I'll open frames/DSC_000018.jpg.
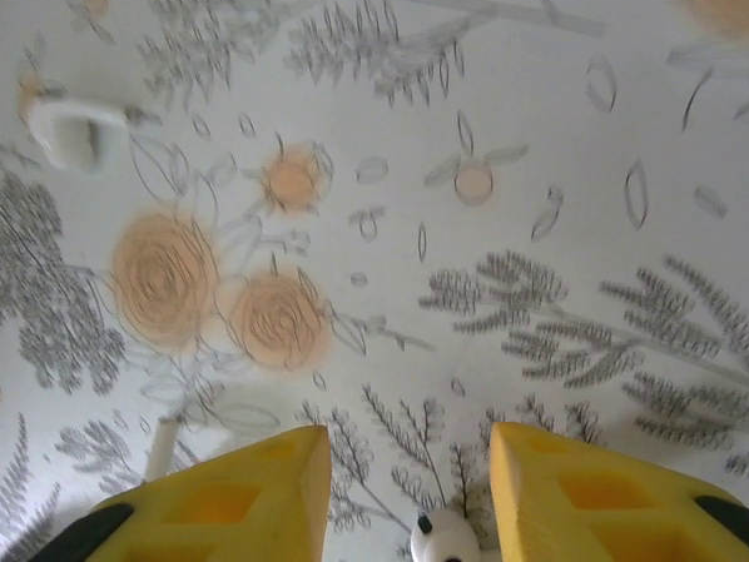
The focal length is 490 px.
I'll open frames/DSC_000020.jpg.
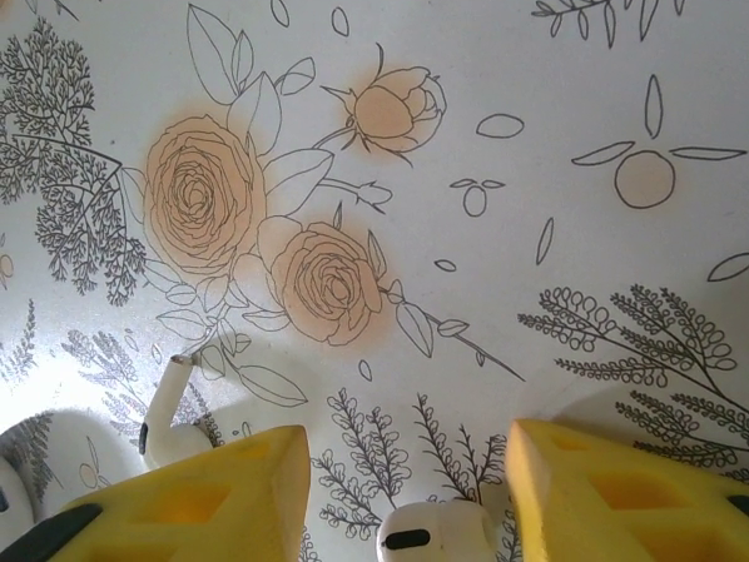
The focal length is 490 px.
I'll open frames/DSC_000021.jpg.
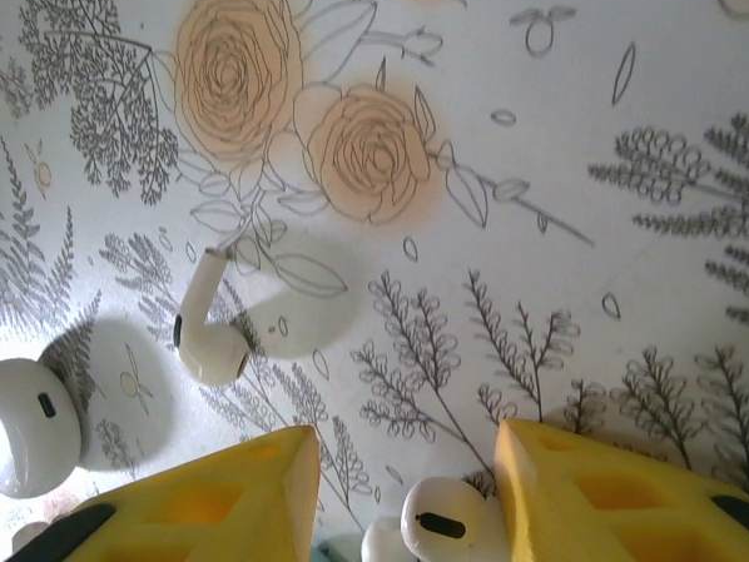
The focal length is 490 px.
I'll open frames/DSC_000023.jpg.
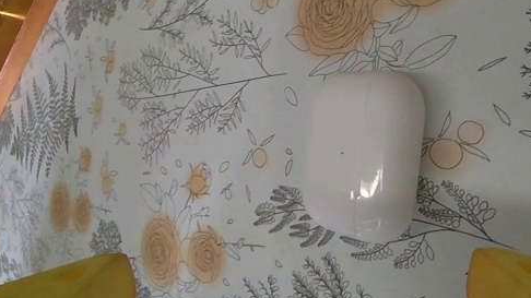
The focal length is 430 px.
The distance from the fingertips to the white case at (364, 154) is 0.057 m.
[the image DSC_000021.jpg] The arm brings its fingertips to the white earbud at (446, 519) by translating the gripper 0.007 m to the right, 0.014 m down and 0.005 m back.
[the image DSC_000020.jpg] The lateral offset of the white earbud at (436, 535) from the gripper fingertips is 0.005 m to the right.
